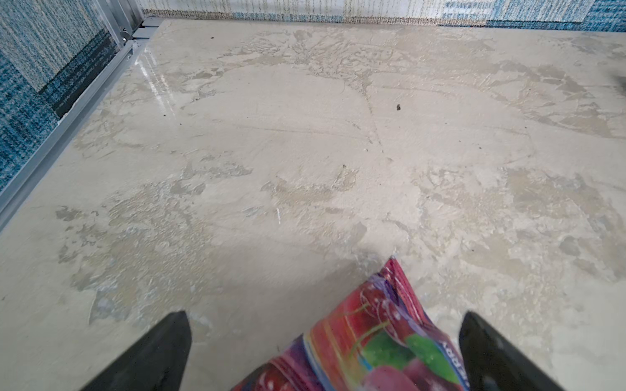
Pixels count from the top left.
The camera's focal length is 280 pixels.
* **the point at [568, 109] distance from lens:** 0.251 meters.
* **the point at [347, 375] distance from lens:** 0.118 meters.
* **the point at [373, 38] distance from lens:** 0.322 meters.
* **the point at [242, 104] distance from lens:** 0.262 meters.
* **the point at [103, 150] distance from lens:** 0.234 meters.
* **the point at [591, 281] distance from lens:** 0.171 meters.
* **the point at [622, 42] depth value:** 0.312 meters.
